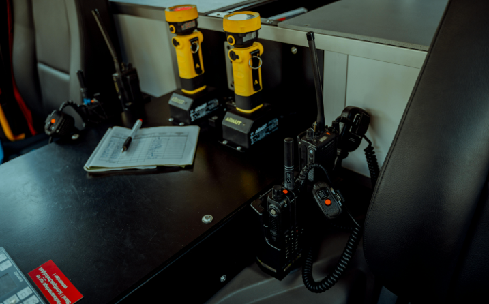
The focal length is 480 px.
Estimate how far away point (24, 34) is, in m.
1.312
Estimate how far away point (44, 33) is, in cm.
125.0
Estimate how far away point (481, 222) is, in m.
0.571
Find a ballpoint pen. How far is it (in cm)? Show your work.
Location: (131, 134)
Endpoints: (122, 151), (141, 119)
Size in the image = sqrt((141 - 122)**2 + (151 - 119)**2) = 37 px
Real size ~ 7.5 cm
Depth = focal length * real size / size in the image = 480 * 7.5 / 37 = 97.3 cm
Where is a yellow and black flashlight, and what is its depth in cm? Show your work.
Location: (245, 58)
Endpoints: (241, 11), (249, 112)
Size in the image = sqrt((249 - 241)**2 + (112 - 11)**2) = 101 px
Real size ~ 17.6 cm
Depth = focal length * real size / size in the image = 480 * 17.6 / 101 = 83.6 cm
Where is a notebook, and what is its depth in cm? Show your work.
Location: (144, 148)
Endpoints: (89, 158), (196, 140)
Size in the image = sqrt((196 - 89)**2 + (158 - 140)**2) = 109 px
Real size ~ 20.9 cm
Depth = focal length * real size / size in the image = 480 * 20.9 / 109 = 92.0 cm
